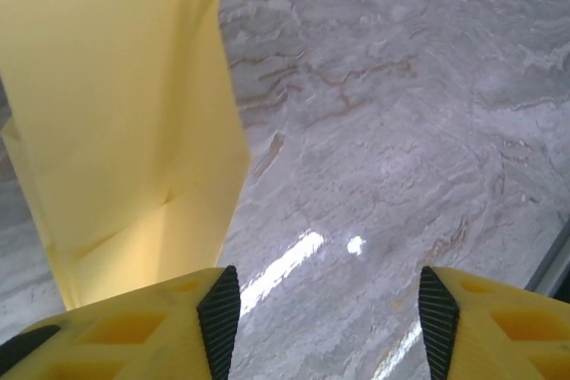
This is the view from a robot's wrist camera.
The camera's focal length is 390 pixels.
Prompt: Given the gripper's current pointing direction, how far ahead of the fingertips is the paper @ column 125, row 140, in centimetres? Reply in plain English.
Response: The forward offset of the paper from the gripper's fingertips along the tool axis is 6.3 cm.

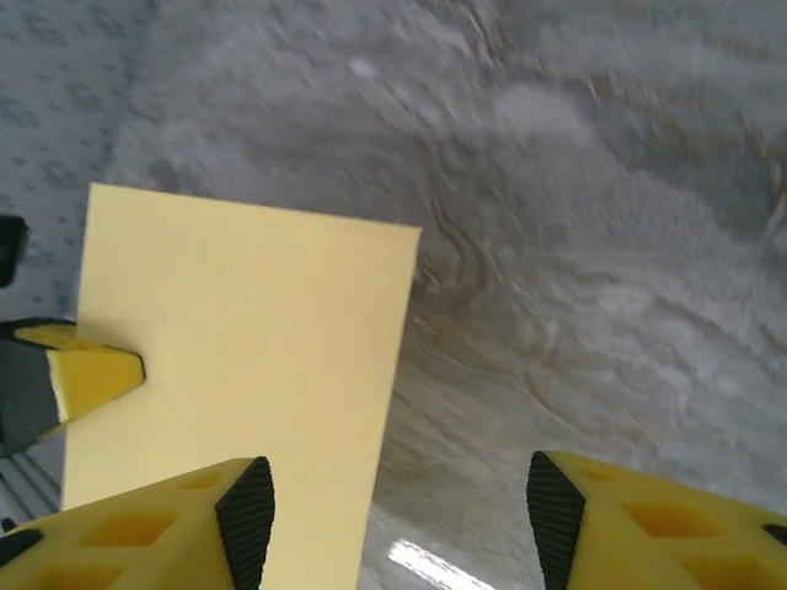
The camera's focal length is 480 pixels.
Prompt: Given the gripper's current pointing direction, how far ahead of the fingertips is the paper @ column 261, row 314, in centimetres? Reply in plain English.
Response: The forward offset of the paper from the gripper's fingertips along the tool axis is 11.6 cm.

